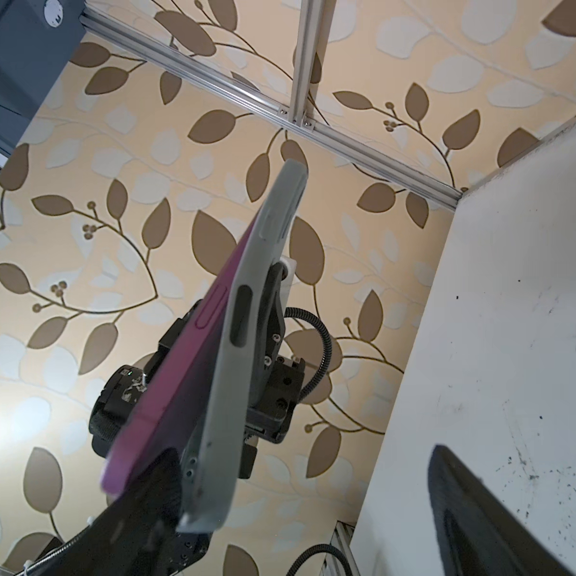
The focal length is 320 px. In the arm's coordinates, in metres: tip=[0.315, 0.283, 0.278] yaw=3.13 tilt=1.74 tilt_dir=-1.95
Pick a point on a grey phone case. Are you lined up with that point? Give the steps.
Grey phone case: at (231, 399)
Where the gripper would land if lowered vertically: (301, 464)
Offset right in the image ≈ 0.009 m, ignoring height (the point only appears left of the landing spot because of the viewpoint)
Offset up in the image ≈ -0.002 m
Image right, in the arm's axes = (cos(yaw), sin(yaw)) = (cos(3.13), sin(3.13)) = (-1.000, 0.012)
Image up, in the arm's axes = (-sin(yaw), cos(yaw)) = (-0.012, -1.000)
Move = offset right × image right + offset up × image up = 0.009 × (-1.000, 0.012) + (-0.002) × (-0.012, -1.000) = (-0.009, 0.002) m
New position = tip + move = (0.315, 0.283) + (-0.009, 0.002) = (0.306, 0.285) m
Distance to move = √((-0.009)² + 0.002²) = 0.009 m
Lined up (within 0.02 m)? 0.009 < 0.02, so yes
